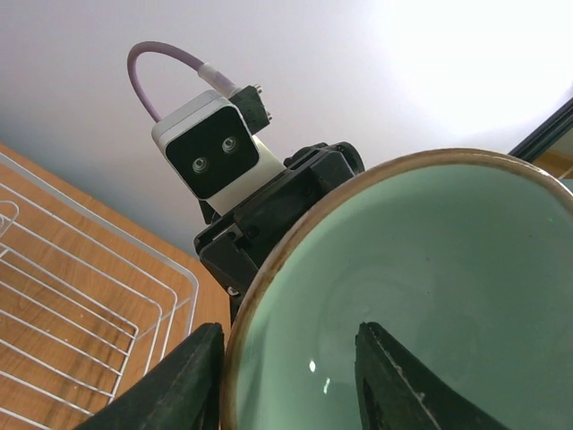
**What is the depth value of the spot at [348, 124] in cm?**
72.7 centimeters

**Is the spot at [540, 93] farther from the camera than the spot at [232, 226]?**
yes

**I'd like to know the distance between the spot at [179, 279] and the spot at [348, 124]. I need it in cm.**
45.8 centimeters

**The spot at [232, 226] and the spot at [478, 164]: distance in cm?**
13.3 centimeters

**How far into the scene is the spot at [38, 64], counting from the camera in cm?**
60.0 centimeters

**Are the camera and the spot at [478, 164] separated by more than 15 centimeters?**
no

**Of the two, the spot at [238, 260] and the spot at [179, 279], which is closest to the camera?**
the spot at [238, 260]

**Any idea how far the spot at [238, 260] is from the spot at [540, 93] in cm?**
87.6 centimeters

